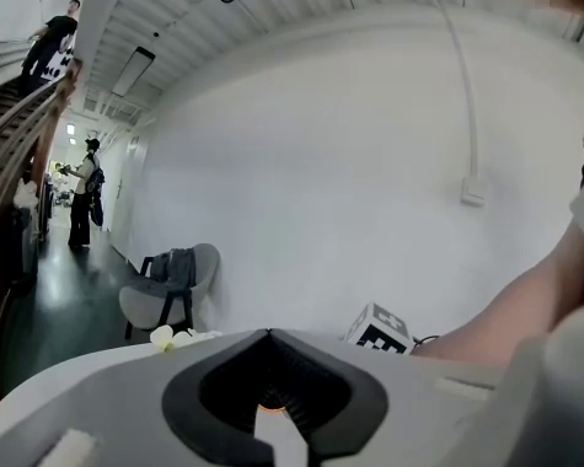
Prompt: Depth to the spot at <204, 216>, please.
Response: 46.0 in

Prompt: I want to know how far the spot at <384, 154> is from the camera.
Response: 27.8 in

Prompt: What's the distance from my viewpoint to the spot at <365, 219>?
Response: 28.4 in

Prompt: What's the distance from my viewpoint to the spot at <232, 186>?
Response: 42.0 in

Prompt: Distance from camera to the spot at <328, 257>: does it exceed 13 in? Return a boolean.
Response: true

